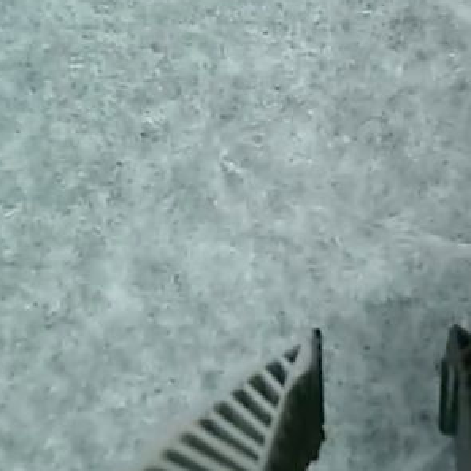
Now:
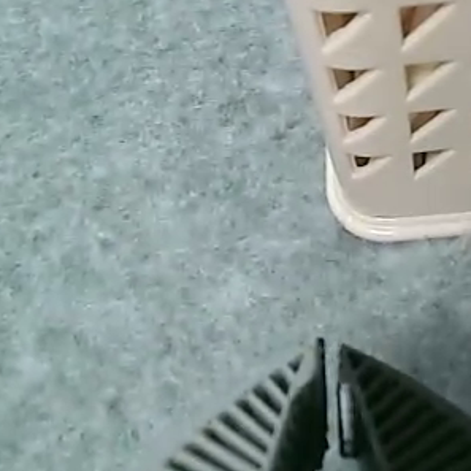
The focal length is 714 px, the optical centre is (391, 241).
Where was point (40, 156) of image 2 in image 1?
[165, 23]
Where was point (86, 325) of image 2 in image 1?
[192, 268]
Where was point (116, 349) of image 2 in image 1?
[222, 309]
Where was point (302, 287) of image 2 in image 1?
[450, 294]
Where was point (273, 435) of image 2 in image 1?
on the gripper
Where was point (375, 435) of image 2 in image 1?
on the gripper
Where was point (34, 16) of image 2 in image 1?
out of view
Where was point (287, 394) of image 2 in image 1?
on the gripper
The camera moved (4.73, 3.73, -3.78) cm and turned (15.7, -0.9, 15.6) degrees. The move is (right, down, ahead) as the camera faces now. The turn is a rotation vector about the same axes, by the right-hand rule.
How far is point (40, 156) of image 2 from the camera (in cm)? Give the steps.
Match in image 1: (165, 23)
Lens distortion: small
Without the rotation = (165, 23) rotated by (-15.7, 0.9, -15.6) degrees = (162, 287)
Shift in y = 287 − 156 = 131 px
Pixels from centre = 287 − 241 = 46 px
Depth = (focal length × move down − pixels from centre × move ahead) ÷ shift = (714 × 3.73 − 46 × (-3.78)) ÷ 131 = (2663.22 − (-173.88)) ÷ 131 = 2837.1 ÷ 131 = 21.7 cm
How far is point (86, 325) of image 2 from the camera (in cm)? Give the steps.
Match in image 1: (192, 268)
Lens distortion: small
Without the rotation = (192, 268) rotated by (-15.7, 0.9, -15.6) degrees = (235, 524)
Shift in y = 524 − 325 = 199 px
Pixels from centre = 524 − 241 = 283 px
Depth = (focal length × move down − pixels from centre × move ahead) ÷ shift = (714 × 3.73 − 283 × (-3.78)) ÷ 199 = (2663.22 − (-1069.74)) ÷ 199 = 3732.96 ÷ 199 = 18.8 cm
